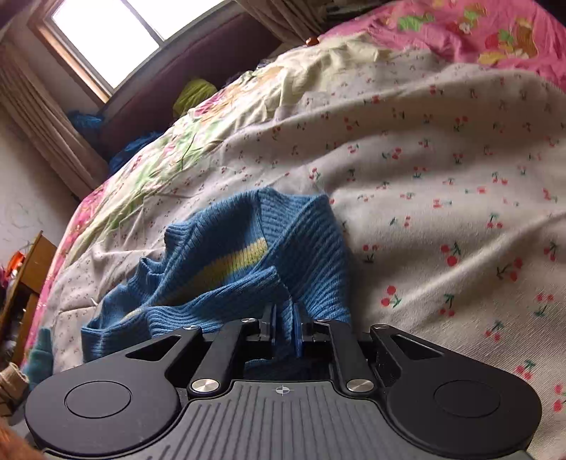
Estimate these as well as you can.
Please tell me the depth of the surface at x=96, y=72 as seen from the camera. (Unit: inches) approximately 59.4 inches
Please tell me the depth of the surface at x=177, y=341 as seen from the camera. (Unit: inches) approximately 3.1 inches
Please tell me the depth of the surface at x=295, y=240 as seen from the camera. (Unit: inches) approximately 7.2 inches
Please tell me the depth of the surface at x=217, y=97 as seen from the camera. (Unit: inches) approximately 32.3 inches
